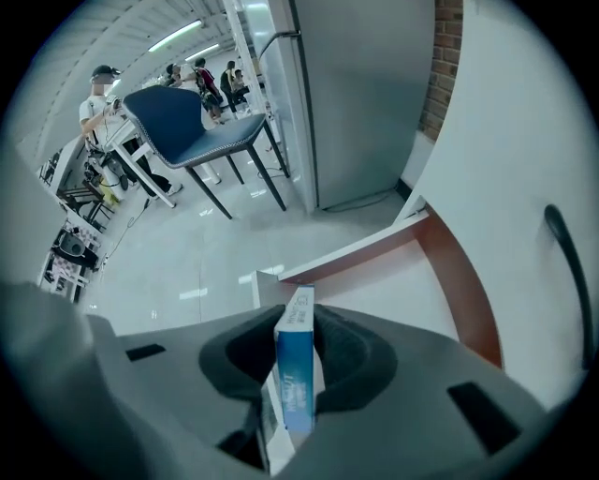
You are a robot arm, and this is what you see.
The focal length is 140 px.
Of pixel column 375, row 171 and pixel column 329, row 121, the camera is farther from pixel column 375, row 171.
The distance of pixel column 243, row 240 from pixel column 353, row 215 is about 58.7 centimeters.
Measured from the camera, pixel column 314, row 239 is 65.9 centimeters away.
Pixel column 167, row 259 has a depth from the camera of 75.9 centimeters.
